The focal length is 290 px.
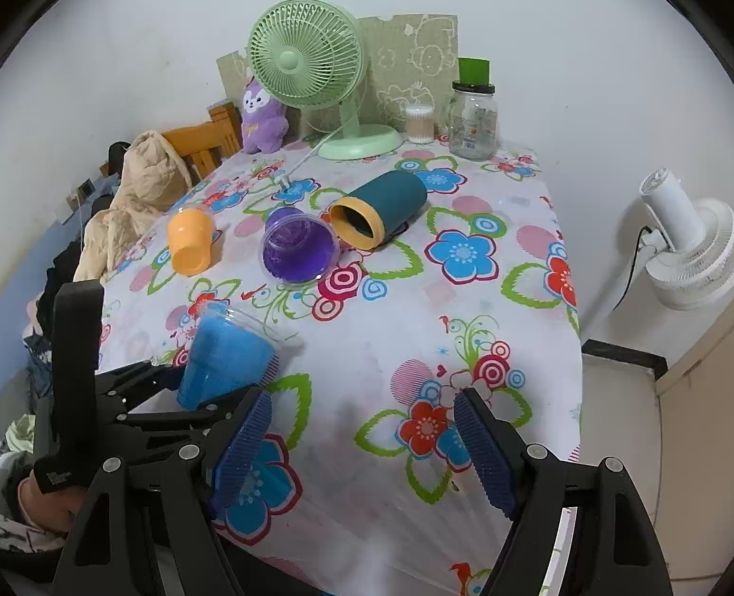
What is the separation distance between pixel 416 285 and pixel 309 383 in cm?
13.4

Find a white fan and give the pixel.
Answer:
(687, 256)

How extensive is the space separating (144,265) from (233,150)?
47.1 centimetres

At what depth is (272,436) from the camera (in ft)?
0.646

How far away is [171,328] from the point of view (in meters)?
0.283

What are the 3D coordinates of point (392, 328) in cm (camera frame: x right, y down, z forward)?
(2.1, 2.6, 24.8)

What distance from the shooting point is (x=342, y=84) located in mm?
374

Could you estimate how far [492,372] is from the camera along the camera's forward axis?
0.210 metres

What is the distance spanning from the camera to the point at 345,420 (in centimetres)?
20.1

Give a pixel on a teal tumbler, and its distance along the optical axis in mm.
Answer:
(378, 209), 285 mm

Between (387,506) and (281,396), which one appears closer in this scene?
(387,506)

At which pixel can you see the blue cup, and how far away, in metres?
(226,354), 0.183 metres

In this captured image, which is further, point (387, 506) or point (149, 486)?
point (387, 506)

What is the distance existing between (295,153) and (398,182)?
1.193ft

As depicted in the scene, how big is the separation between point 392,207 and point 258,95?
516 millimetres

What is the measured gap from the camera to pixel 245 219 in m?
0.406

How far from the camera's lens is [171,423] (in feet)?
0.434

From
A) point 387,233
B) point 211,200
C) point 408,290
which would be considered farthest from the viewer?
point 211,200

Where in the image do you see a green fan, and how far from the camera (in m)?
(316,86), 0.373 m

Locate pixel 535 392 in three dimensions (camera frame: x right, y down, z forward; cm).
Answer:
(13.2, 7.1, 19.3)

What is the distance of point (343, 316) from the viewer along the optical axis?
264 mm
